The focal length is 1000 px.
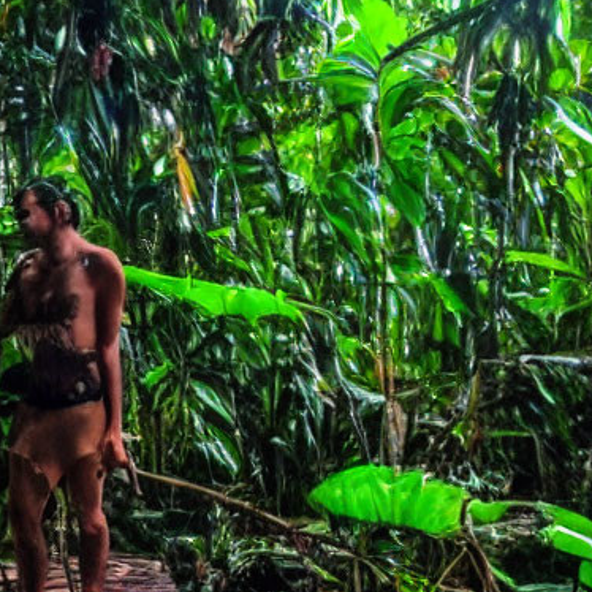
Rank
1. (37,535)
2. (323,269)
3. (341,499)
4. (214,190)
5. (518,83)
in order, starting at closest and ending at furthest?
(341,499) → (37,535) → (518,83) → (214,190) → (323,269)

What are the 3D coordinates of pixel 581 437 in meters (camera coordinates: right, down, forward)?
(1.41, 0.71, 5.00)

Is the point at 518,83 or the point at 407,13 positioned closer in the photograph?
the point at 518,83

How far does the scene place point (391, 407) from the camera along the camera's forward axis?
410 cm

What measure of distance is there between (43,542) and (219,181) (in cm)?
232

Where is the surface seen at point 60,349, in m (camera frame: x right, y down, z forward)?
(-0.73, 0.16, 3.03)

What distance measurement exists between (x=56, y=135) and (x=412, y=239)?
231cm

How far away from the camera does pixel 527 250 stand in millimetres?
5178

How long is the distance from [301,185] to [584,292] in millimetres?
1658

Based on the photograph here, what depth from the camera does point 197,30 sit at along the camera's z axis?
451 cm

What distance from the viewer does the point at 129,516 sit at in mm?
5228

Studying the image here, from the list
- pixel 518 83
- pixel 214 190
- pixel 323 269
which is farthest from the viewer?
pixel 323 269

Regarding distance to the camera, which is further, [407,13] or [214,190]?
[407,13]

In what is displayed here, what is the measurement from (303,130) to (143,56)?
241 cm

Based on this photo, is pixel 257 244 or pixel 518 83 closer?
pixel 518 83

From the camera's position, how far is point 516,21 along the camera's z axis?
129 inches

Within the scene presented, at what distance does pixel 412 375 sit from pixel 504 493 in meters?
1.28

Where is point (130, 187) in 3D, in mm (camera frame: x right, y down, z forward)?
(-751, -487, 4550)

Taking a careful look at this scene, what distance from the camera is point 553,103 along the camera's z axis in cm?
415

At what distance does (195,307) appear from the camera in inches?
188

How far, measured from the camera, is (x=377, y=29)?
13.5 ft

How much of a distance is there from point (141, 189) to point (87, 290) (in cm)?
150

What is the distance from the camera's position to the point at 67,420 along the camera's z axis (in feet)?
10.0
